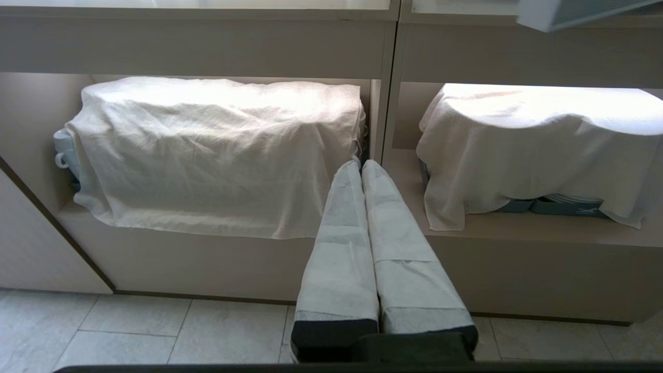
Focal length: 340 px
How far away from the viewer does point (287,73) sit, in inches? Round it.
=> 22 inches.
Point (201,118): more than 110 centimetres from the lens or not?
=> No.
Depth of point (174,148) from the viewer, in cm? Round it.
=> 82 centimetres.
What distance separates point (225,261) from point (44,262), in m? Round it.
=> 0.57 metres.
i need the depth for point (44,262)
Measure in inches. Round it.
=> 40 inches.
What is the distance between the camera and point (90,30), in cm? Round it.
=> 52 centimetres.
